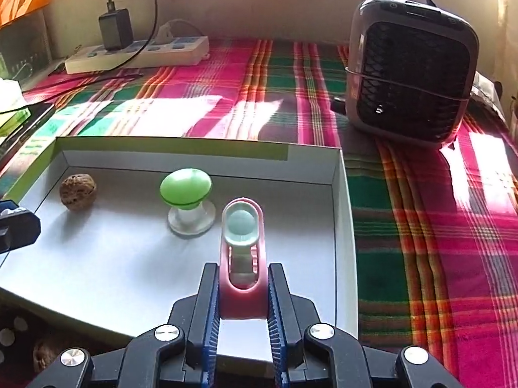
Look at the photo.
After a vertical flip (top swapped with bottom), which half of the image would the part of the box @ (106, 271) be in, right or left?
Left.
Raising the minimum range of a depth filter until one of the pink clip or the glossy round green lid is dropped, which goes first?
The pink clip.
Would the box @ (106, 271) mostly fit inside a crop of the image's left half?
Yes.
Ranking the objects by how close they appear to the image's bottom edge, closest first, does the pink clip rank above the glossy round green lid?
Yes.
